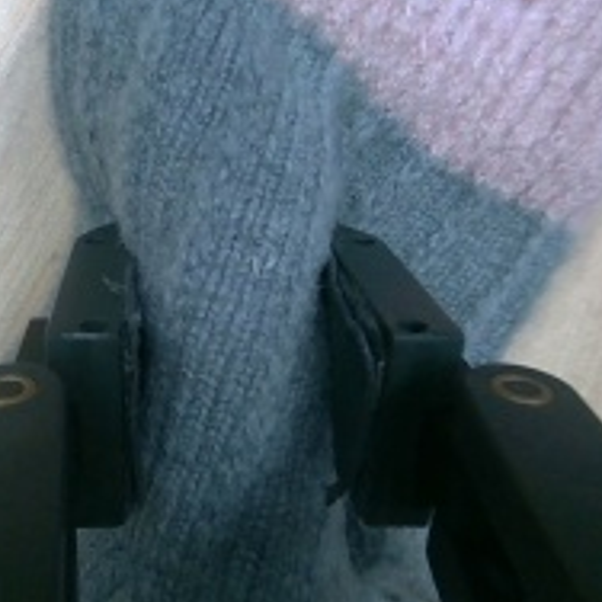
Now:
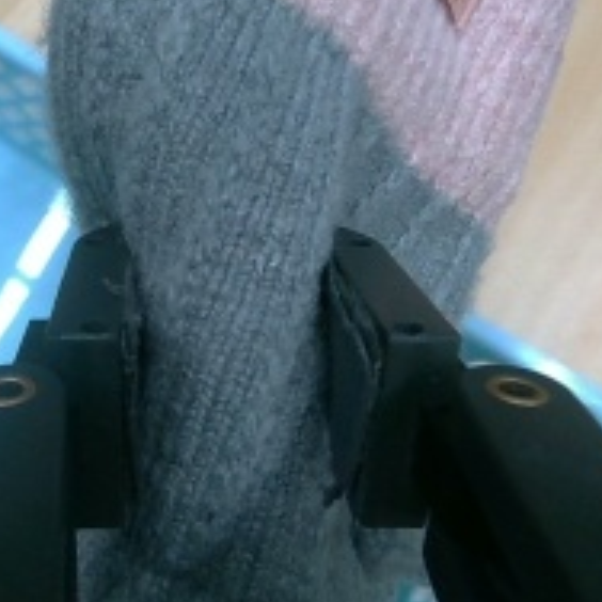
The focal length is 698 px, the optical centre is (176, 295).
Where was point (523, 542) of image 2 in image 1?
on the gripper
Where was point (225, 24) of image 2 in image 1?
moved
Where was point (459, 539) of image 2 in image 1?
on the gripper
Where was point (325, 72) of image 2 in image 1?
moved
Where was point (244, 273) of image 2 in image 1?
moved
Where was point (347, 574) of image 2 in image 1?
on the gripper
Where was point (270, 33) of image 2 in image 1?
moved
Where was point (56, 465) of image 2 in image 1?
on the gripper
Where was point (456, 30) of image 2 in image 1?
moved
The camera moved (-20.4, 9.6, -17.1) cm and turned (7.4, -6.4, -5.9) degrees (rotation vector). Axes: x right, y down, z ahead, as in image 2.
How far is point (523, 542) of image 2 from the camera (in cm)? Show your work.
Same point in image 1: it moves with the camera, so can't triangulate
Depth by eye ≈ 5.8 cm
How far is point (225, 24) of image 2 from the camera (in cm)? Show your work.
Same point in image 1: it moved, so can't triangulate
Depth by eye ≈ 10.0 cm
